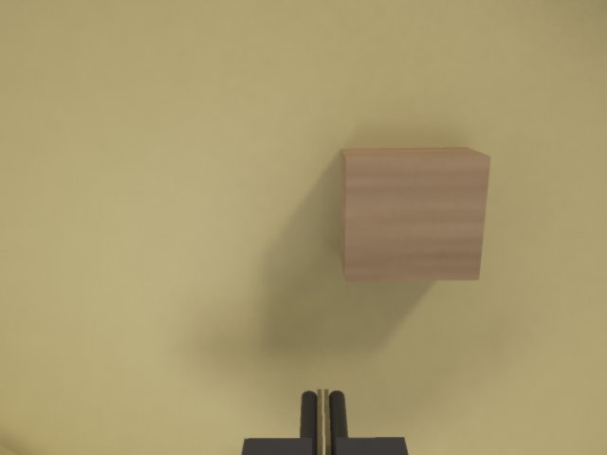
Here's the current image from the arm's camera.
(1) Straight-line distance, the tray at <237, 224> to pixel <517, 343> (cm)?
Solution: Roughly 8.5 cm.
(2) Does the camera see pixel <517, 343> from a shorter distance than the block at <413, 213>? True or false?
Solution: False.
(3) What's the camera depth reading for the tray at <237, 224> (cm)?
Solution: Roughly 12.6 cm.
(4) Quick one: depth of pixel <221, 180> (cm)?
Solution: Roughly 12.3 cm.
